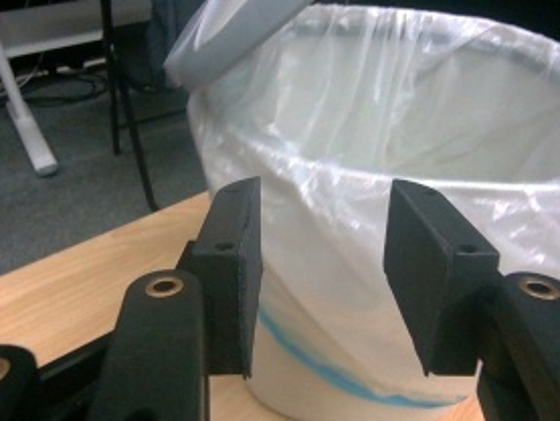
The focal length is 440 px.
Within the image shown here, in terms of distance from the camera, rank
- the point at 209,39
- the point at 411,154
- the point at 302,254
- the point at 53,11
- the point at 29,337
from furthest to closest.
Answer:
1. the point at 53,11
2. the point at 29,337
3. the point at 411,154
4. the point at 302,254
5. the point at 209,39

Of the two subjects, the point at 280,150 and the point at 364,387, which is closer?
the point at 280,150

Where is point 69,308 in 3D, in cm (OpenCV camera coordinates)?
(-18.5, 8.6, 38.8)

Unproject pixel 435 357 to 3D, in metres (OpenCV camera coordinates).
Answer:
(0.028, 0.027, 0.080)

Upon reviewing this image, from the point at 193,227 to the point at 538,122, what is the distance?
33.0 centimetres

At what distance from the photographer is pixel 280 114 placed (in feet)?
0.955

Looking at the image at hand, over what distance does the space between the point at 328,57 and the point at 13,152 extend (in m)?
1.566

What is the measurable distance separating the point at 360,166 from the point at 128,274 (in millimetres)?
243

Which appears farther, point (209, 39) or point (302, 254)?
point (302, 254)

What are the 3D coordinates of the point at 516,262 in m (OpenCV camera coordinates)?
(0.085, 0.019, 0.156)

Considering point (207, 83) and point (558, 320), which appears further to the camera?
point (207, 83)

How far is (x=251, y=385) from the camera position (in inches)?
13.06

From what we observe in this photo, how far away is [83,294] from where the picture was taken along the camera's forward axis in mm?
400

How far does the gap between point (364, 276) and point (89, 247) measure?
0.354m

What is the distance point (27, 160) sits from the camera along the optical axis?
149.8 cm

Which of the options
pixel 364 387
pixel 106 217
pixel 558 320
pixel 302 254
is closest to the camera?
pixel 558 320

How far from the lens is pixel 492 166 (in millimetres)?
294

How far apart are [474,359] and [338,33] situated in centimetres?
25.3

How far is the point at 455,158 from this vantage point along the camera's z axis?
12.44 inches

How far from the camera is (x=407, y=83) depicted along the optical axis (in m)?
0.303

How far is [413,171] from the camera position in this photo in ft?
1.095

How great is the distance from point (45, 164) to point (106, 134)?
272mm

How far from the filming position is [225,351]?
7.9 centimetres
